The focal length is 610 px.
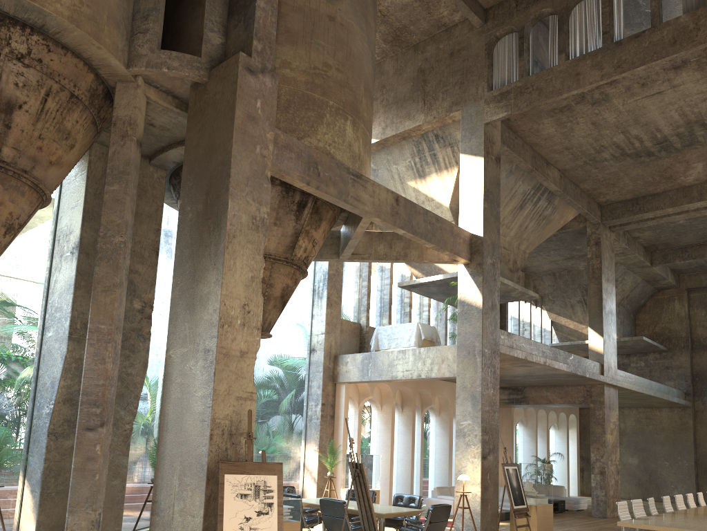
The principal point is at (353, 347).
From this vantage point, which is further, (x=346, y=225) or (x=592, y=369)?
(x=592, y=369)

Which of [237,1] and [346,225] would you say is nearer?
[237,1]

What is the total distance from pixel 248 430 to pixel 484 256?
7.71 meters

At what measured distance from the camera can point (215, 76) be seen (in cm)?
778

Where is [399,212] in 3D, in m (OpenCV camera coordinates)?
(0.84, -2.47, 11.13)

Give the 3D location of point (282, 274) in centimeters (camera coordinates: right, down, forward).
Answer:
(-124, -129, 1067)

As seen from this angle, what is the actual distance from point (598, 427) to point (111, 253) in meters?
14.9

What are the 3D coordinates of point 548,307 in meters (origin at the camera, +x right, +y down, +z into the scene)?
(8.13, -1.68, 25.28)

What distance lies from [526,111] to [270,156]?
8.29 m

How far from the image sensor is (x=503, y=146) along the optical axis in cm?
1424

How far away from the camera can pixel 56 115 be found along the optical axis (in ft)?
24.8

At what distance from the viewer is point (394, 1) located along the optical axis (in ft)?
44.5

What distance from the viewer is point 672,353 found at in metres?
25.2

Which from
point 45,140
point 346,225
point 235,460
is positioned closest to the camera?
point 235,460

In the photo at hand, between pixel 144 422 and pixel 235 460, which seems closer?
pixel 235 460

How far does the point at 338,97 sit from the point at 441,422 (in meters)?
11.5

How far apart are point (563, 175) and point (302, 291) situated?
4696cm

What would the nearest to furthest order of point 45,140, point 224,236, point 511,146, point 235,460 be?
point 235,460
point 224,236
point 45,140
point 511,146

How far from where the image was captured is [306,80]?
9.87 meters

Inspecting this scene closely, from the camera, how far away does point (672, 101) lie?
13080mm

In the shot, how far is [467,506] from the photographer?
12.1m

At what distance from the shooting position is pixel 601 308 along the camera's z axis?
1827cm

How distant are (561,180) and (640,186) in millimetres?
2536
